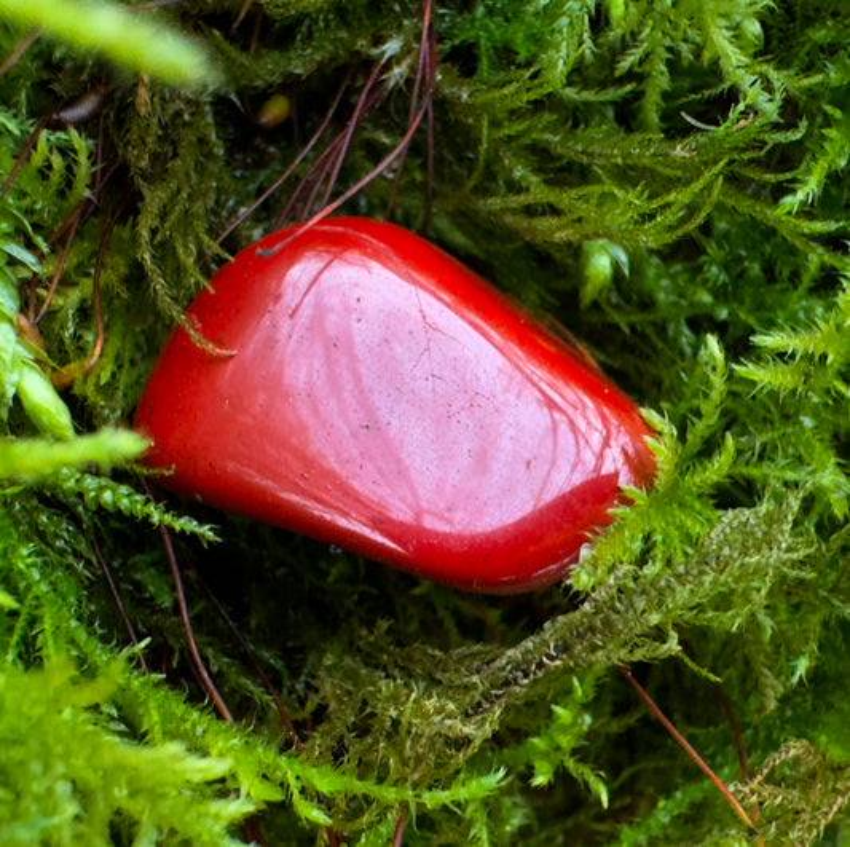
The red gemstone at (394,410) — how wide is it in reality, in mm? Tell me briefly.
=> About 14 millimeters across.
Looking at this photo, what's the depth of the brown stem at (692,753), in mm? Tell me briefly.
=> Roughly 72 millimeters from the viewpoint.
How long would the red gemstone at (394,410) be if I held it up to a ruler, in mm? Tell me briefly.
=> Looks like 23 millimeters.
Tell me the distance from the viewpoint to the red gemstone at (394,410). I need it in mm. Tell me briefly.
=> Looks like 67 millimeters.
